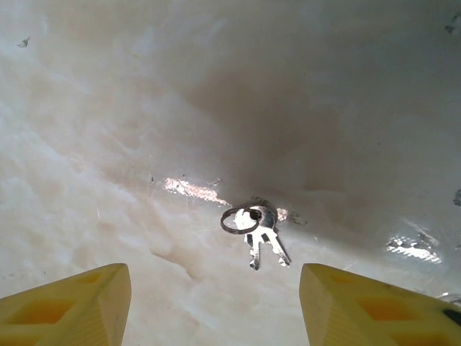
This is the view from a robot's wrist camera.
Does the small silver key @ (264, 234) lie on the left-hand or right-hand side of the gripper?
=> Right.
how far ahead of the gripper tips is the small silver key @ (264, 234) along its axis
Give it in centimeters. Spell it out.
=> Three centimetres.
